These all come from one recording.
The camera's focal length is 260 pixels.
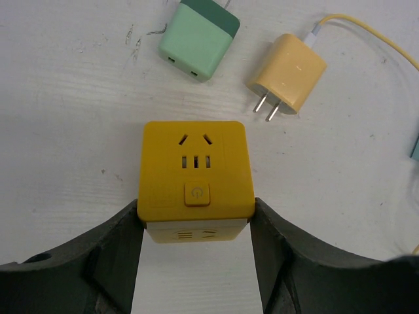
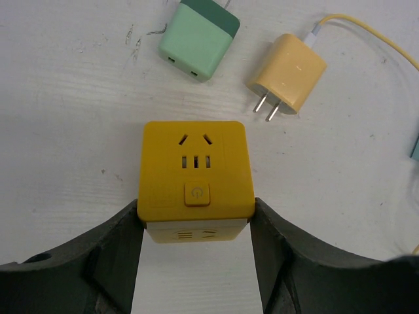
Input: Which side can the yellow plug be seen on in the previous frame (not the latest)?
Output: right
